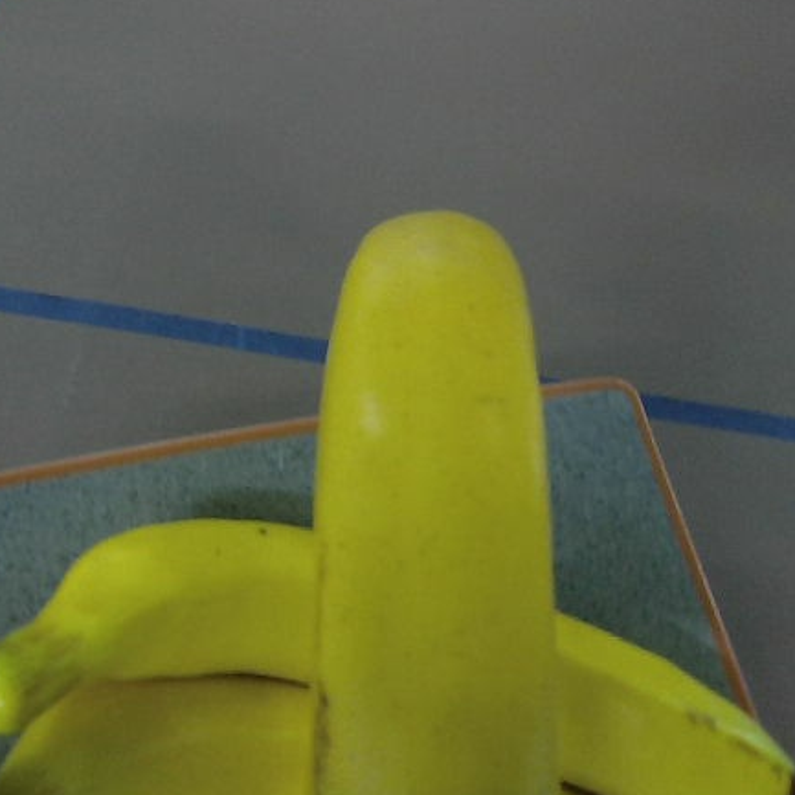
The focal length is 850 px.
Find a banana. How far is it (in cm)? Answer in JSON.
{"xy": [437, 669], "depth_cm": 13.2}
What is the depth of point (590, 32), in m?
0.409
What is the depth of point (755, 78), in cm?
41.3
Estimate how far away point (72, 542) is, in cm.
23.2
